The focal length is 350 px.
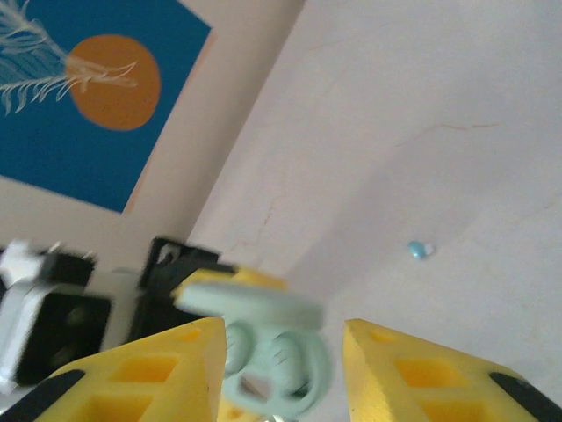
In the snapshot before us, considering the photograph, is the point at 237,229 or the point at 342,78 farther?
the point at 237,229

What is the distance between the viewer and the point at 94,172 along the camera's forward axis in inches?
25.15

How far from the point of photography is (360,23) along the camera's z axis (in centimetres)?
58.3

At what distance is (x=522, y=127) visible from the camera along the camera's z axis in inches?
14.24

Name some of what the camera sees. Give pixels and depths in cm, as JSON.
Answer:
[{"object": "blurred case", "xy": [277, 369], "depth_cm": 13.5}]

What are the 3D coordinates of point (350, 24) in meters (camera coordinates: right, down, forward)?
(0.125, -0.326, 0.599)

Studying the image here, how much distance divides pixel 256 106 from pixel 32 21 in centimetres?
39.0

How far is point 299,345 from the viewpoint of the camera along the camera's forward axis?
13.8cm

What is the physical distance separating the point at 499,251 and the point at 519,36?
253 mm

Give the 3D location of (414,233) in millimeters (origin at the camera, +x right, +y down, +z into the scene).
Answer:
(160, 26, 405)

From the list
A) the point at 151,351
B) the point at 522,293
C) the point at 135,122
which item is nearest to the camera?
the point at 151,351

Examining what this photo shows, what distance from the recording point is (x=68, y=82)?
0.57m

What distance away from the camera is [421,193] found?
16.35 inches

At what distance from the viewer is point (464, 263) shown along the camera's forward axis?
0.36m

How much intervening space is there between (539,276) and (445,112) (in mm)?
216

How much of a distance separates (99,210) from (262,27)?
1.671ft

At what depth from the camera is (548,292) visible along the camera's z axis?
30.5 cm

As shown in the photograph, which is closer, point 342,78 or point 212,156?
point 342,78
